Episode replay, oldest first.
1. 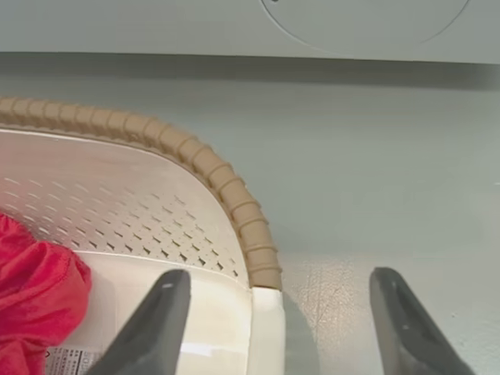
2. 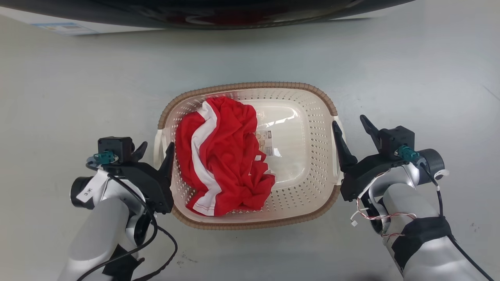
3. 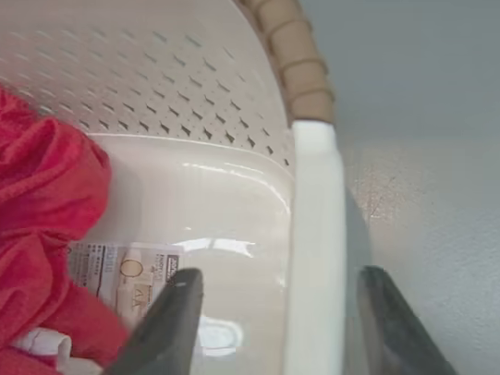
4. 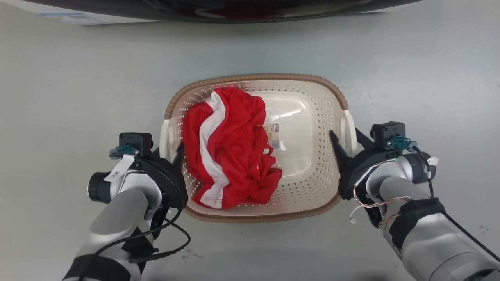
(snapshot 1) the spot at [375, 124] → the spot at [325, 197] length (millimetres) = 48
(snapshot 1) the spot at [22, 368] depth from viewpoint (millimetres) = 202
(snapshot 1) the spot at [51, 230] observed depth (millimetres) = 234
